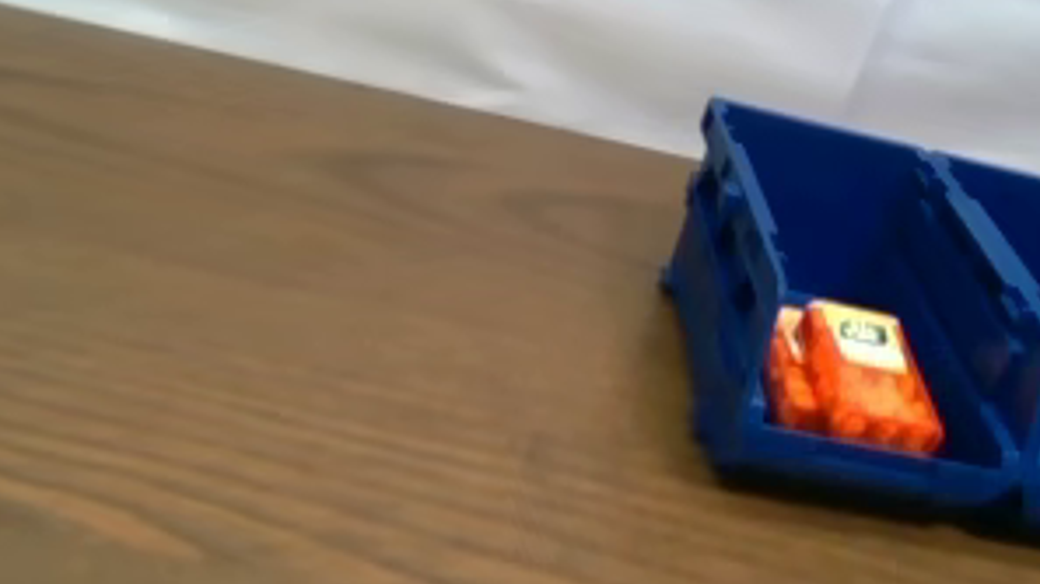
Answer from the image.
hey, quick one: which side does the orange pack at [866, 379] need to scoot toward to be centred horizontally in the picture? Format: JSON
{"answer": "left"}
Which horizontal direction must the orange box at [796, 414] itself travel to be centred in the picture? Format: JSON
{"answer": "left"}
